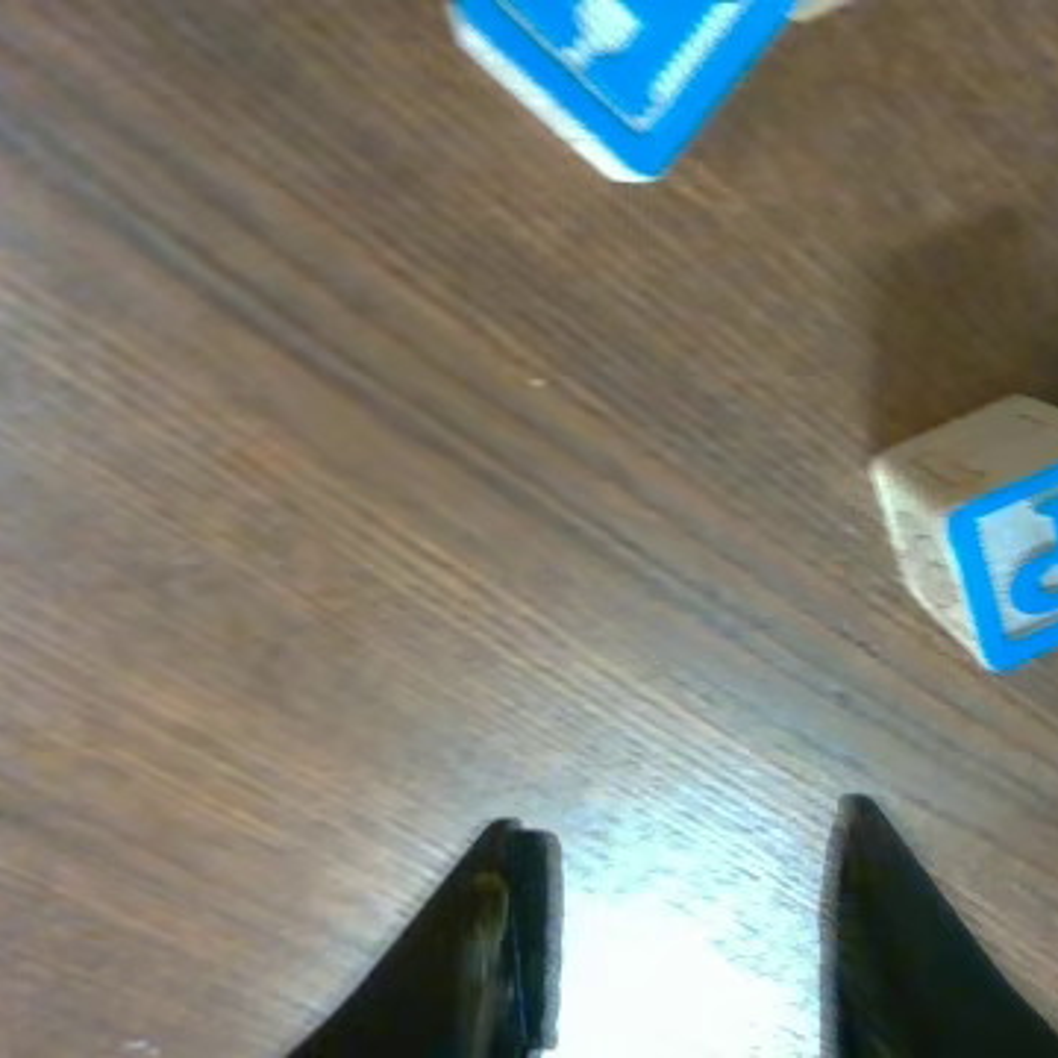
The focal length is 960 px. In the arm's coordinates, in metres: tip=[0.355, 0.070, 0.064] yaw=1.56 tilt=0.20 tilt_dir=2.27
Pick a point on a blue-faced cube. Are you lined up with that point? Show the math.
Blue-faced cube: pixel (1012, 504)
Where the gripper would land: (583, 588)
Gap right in the picture ~ 0.060 m
Gap up in the picture ~ 0.023 m
Picture right, in the arm's axes = (cos(yaw), sin(yaw)) = (cos(1.56), sin(1.56)) = (0.011, 1.000)
Picture up, in the arm's axes = (-sin(yaw), cos(yaw)) = (-1.000, 0.011)
Move = gap right * picture right + gap up * picture up = 0.060 * (0.011, 1.000) + 0.023 * (-1.000, 0.011) = (-0.022, 0.060) m
Target = tip + move = (0.355, 0.070) + (-0.022, 0.060) = (0.333, 0.130) m
Distance to move = sqrt((-0.022)**2 + 0.060**2) = 0.064 m
Lined up (within 0.02 m)? 0.064 >= 0.02, so no
